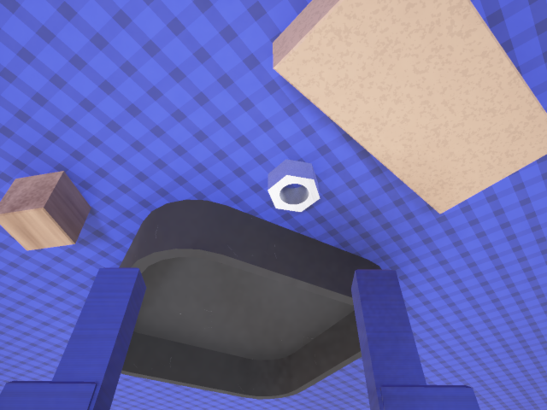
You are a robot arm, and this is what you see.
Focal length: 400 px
Operator: Is the spot at (x=308, y=260) more distant from the camera than 10 cm? Write 1 for yes and 0 for no.
Robot: 1
Operator: Is the nut at (x=293, y=195) more distant from the camera than 11 cm? Write 1 for yes and 0 for no.
Robot: 1
Operator: Is the spot at (x=379, y=189) more distant from the camera than 14 cm? Write 1 for yes and 0 for no.
Robot: 1
Operator: Is the block at (x=44, y=211) more distant from the camera than 10 cm? Write 1 for yes and 0 for no.
Robot: 1
Operator: Is the box at (x=417, y=90) more distant from the camera than 30 cm? Write 1 for yes and 0 for no.
Robot: 0
Operator: Is the tray at (x=238, y=308) more distant from the camera than 13 cm? Write 1 for yes and 0 for no.
Robot: 1
